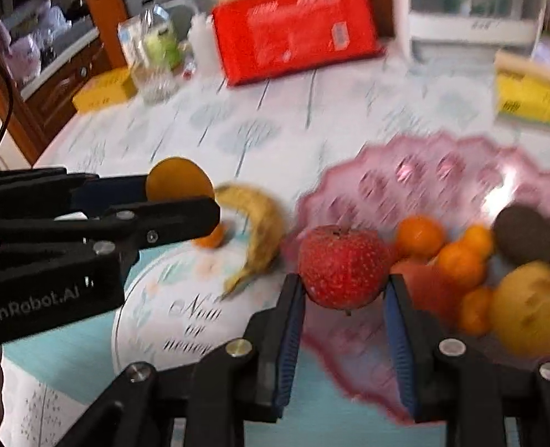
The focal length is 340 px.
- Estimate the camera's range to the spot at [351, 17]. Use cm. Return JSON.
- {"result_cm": 50.6}
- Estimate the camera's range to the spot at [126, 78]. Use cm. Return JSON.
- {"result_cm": 67.8}
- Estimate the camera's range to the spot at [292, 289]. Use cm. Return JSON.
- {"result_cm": 11.2}
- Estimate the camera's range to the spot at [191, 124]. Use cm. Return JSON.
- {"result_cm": 55.4}
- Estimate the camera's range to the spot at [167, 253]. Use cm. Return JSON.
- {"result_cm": 38.8}
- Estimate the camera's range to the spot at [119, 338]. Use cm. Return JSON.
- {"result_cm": 33.2}
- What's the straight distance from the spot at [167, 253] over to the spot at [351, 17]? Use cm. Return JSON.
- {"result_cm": 48.6}
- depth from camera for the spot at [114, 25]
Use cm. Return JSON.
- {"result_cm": 72.7}
